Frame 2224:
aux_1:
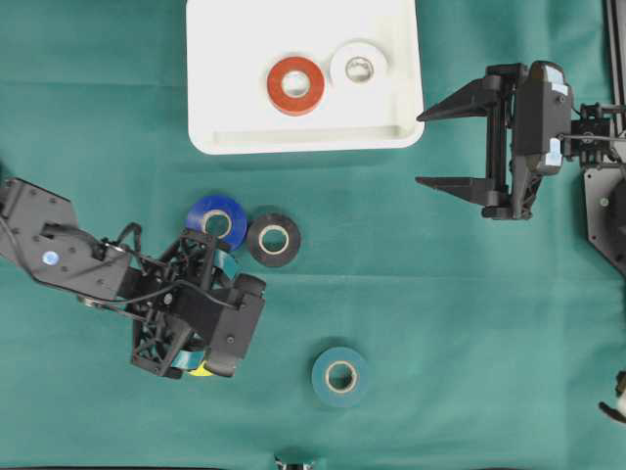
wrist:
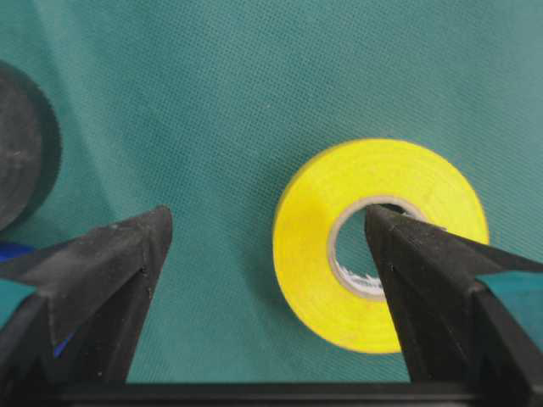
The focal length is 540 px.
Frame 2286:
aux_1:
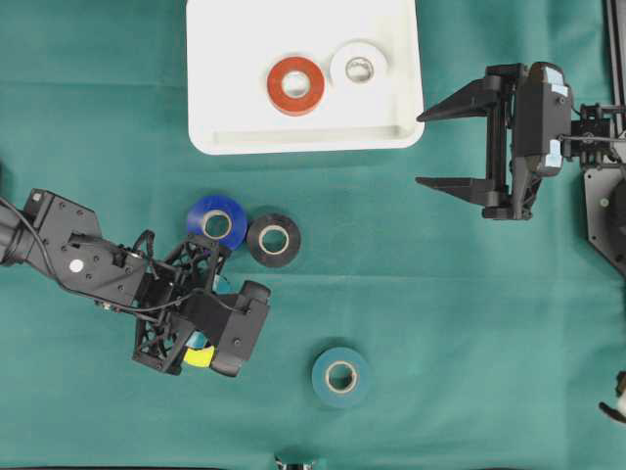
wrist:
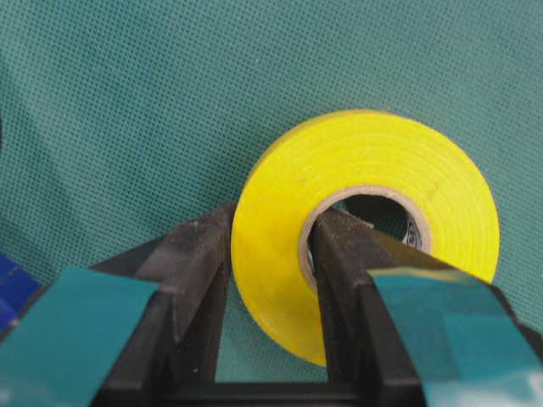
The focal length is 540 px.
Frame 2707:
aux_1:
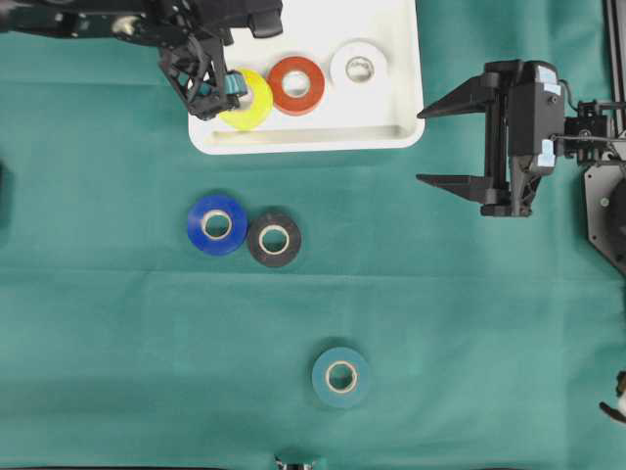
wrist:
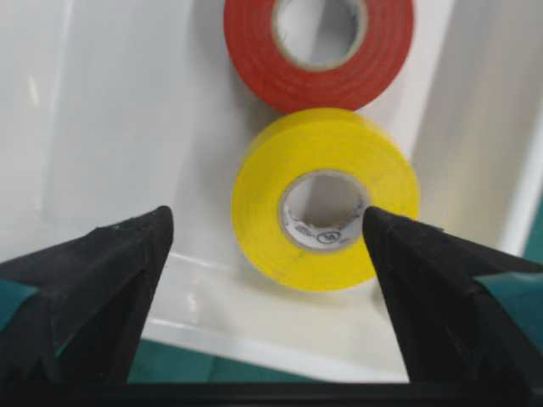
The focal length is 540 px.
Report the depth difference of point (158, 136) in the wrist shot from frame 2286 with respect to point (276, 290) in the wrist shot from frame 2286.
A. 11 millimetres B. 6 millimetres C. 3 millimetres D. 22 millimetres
D
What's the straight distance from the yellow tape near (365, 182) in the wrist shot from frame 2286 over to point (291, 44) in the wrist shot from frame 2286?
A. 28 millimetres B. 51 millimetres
B
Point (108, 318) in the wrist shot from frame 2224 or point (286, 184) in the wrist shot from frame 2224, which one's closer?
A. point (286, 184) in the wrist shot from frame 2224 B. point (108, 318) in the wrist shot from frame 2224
B
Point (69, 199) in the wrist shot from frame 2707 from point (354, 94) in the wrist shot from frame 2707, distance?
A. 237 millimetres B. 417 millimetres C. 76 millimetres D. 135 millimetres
D
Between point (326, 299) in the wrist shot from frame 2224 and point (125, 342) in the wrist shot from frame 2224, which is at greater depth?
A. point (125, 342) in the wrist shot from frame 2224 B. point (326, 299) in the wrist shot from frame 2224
B
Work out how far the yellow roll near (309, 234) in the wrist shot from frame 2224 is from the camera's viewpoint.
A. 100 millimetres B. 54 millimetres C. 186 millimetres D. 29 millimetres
C
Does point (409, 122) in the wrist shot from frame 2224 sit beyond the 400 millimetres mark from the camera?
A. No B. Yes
A
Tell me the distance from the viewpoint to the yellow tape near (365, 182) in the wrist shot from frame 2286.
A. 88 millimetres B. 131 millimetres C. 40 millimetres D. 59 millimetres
B
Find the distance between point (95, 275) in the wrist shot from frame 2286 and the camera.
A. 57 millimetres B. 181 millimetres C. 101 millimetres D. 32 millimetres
C
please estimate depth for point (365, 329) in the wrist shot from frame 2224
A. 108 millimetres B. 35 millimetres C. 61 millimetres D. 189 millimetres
D
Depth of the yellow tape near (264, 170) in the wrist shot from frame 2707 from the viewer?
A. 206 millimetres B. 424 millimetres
A
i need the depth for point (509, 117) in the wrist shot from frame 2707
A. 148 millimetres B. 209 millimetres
B
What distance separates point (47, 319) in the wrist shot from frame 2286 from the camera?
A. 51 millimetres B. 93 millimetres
B
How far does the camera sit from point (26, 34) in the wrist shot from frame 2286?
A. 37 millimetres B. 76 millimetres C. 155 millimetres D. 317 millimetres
C
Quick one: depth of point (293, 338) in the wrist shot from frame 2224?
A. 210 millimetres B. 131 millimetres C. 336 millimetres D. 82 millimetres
A
